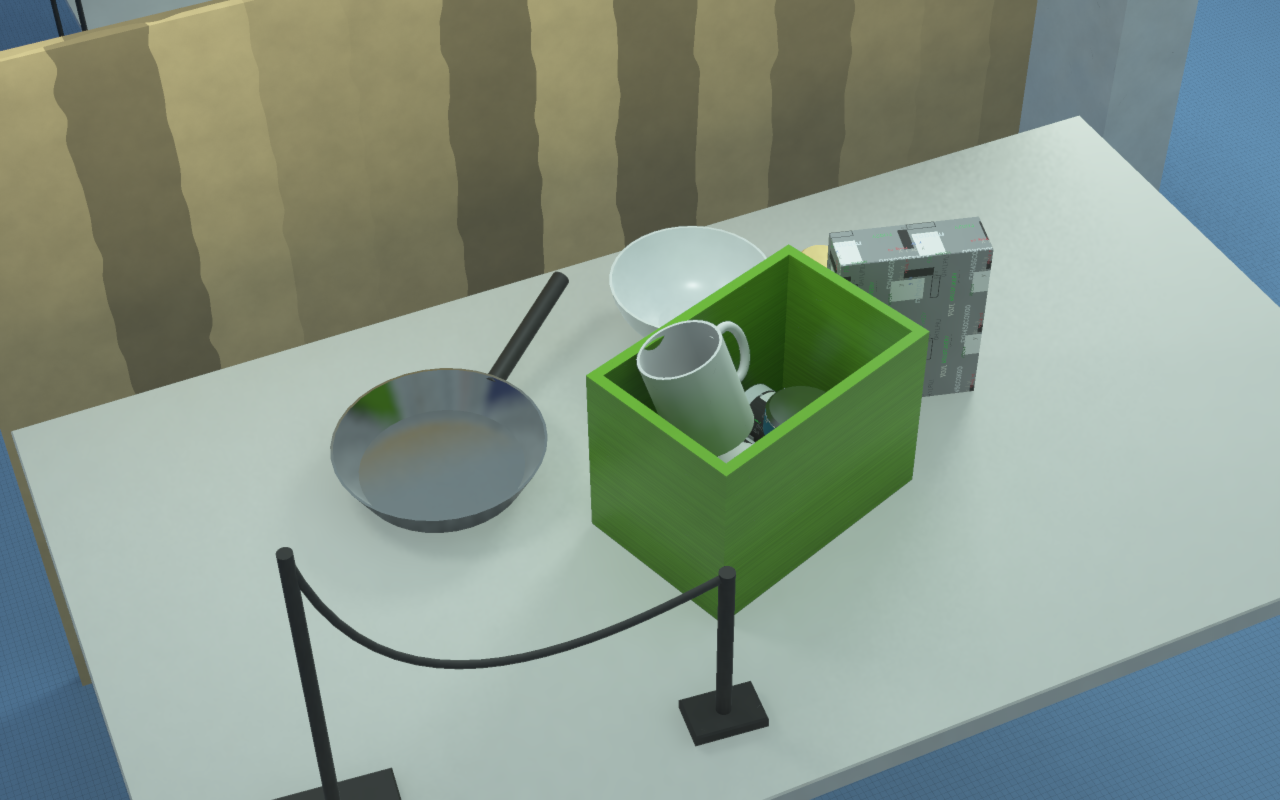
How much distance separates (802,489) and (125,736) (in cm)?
72.1

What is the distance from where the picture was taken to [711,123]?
267.4cm

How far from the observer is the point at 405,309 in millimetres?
2656

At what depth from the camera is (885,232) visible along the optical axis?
2232 millimetres

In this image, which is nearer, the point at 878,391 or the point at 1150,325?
the point at 878,391

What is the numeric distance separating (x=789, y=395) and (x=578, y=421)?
0.271m

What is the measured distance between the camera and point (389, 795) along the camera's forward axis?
1.938m

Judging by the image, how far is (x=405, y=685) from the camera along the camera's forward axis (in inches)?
80.84

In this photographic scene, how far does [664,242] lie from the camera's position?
8.101 feet

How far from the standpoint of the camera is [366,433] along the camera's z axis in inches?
90.46

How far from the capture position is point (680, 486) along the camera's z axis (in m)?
2.030

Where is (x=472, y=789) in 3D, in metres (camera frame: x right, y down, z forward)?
(-0.162, 0.376, 1.960)

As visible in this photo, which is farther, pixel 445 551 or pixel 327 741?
pixel 445 551

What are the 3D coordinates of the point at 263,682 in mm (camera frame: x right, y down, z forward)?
(-382, 286, 2058)

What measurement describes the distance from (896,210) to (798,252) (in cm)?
44.1

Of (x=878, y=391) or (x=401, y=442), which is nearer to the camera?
(x=878, y=391)

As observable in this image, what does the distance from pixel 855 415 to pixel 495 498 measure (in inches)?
16.56
